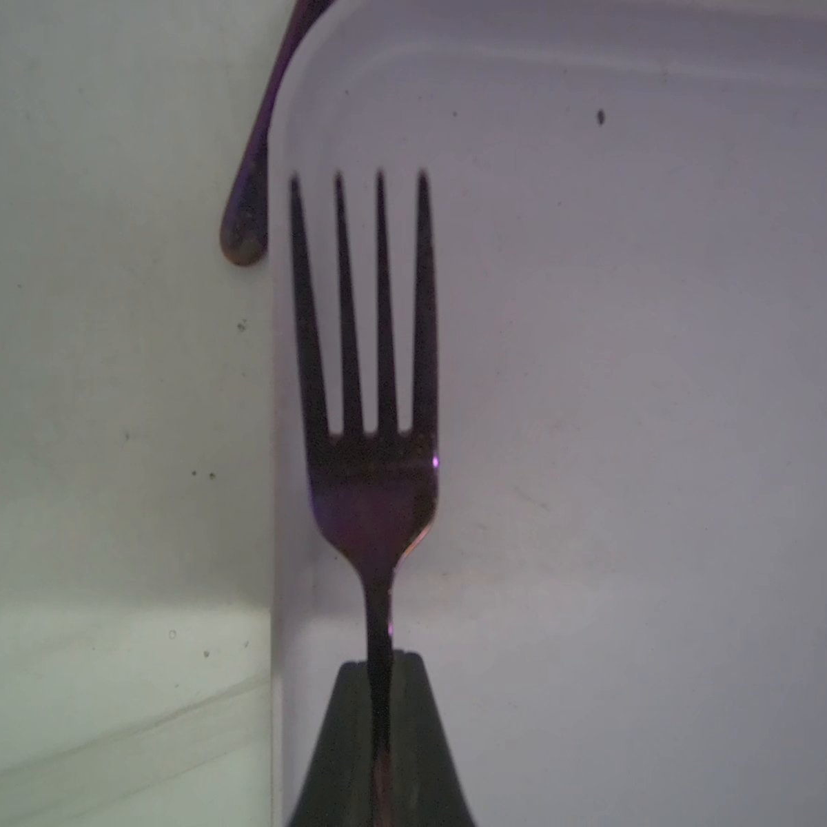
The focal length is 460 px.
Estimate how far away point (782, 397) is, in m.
0.12
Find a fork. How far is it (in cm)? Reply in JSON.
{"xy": [369, 472], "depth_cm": 8.6}
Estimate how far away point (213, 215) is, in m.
0.10
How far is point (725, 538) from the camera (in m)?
0.13
